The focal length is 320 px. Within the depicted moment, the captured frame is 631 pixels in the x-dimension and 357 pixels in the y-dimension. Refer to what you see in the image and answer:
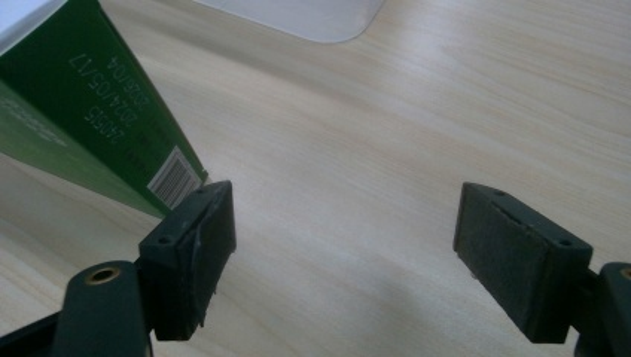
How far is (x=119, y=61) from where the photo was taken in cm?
8.4

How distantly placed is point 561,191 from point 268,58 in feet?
0.556

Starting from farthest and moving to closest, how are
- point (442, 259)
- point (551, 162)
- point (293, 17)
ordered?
point (293, 17) → point (551, 162) → point (442, 259)

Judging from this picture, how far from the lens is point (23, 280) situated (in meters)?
0.132

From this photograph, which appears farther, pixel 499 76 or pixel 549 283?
pixel 499 76

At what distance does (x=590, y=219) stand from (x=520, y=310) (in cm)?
10.9

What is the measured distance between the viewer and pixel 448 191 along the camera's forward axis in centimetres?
15.2

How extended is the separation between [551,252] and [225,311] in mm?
110

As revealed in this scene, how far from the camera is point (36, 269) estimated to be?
0.440 feet

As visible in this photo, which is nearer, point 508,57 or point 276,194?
point 276,194

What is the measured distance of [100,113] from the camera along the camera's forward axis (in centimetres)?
8.4

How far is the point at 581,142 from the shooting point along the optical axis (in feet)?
0.546

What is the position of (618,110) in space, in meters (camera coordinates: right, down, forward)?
(0.166, -0.037, 0.176)

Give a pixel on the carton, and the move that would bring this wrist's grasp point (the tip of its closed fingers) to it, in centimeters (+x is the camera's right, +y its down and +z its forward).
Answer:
(90, 127), offset (-6.7, -2.0, -3.0)

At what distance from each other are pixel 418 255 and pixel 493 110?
0.095m

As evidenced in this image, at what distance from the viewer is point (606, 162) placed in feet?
0.526

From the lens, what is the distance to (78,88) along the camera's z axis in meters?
0.076

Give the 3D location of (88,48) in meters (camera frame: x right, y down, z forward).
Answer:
(-0.053, -0.030, 0.075)
